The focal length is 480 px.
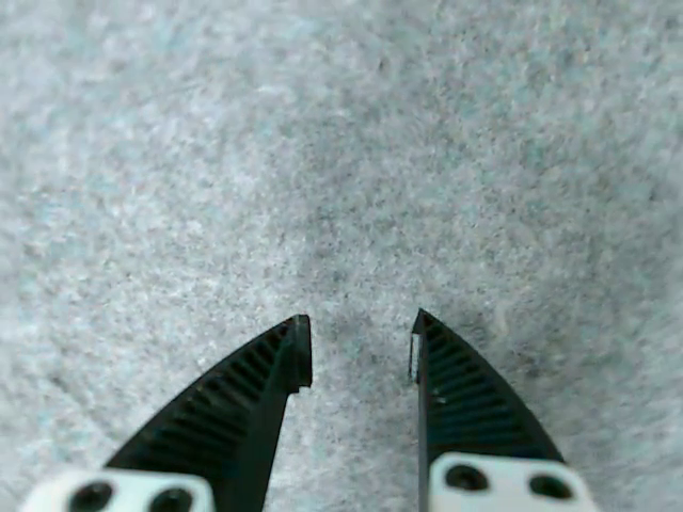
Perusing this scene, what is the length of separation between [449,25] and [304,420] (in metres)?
0.117

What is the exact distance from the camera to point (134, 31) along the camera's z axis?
0.121 m

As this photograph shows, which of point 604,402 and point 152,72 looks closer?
point 152,72

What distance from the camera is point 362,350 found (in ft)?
0.466

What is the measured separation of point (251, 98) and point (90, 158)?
0.046m

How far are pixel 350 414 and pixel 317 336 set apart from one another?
28mm

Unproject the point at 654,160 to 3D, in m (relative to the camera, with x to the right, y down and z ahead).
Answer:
(0.086, -0.024, 0.128)

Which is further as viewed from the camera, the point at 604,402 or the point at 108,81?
the point at 604,402

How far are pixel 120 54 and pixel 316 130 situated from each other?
0.052 m

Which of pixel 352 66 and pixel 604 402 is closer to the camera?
pixel 352 66

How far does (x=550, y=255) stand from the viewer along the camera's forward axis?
0.443 feet

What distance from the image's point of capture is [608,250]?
13.5 centimetres

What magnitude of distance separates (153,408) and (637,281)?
14.6 centimetres

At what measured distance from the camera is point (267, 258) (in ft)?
0.440

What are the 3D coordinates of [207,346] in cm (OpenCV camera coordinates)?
(-3.5, 2.8, 14.2)

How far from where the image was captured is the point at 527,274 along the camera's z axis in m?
0.137

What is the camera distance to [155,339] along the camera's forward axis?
0.463ft

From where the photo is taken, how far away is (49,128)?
0.416 ft

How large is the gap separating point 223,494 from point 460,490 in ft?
0.119

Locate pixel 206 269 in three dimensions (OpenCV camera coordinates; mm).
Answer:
(-34, 5, 135)

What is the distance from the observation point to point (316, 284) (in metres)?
0.136
